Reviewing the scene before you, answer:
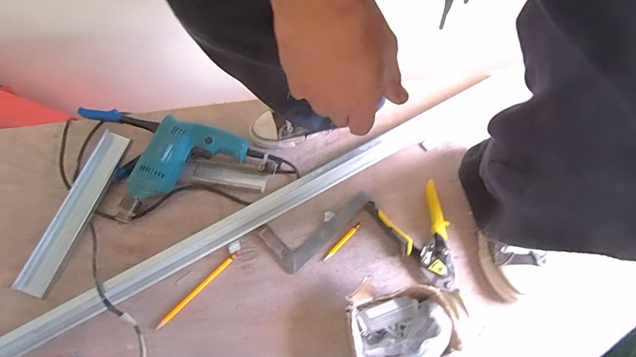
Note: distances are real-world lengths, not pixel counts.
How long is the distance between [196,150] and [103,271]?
0.258 metres

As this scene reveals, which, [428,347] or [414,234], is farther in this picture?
[414,234]

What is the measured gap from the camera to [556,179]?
32.2 cm

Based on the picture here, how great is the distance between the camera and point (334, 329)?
1.801 ft

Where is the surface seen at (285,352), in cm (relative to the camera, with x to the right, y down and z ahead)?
(-5.1, 26.9, 53.4)

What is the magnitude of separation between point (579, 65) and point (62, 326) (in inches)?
29.80

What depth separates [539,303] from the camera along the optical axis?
0.531 meters

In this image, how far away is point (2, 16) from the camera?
3.532ft

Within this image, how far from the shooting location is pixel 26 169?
0.695 metres

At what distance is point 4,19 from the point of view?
3.572ft

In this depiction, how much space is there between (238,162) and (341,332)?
1.201 ft

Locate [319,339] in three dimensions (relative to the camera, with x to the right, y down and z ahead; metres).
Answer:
(0.003, 0.254, 0.544)

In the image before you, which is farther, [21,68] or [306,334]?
[21,68]

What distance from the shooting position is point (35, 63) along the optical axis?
1.222 metres

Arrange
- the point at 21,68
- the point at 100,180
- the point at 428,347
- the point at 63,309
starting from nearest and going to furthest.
the point at 428,347 < the point at 63,309 < the point at 100,180 < the point at 21,68

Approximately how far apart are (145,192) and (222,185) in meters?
0.134

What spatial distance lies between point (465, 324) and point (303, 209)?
329 mm

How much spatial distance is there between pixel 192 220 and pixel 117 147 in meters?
0.213

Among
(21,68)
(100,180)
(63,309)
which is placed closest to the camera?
(63,309)

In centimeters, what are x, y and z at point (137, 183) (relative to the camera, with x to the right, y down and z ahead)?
(-32.4, 0.8, 62.0)

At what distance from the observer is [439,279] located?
0.564 meters

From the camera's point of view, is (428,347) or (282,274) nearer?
(428,347)

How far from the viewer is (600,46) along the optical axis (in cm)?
31.3
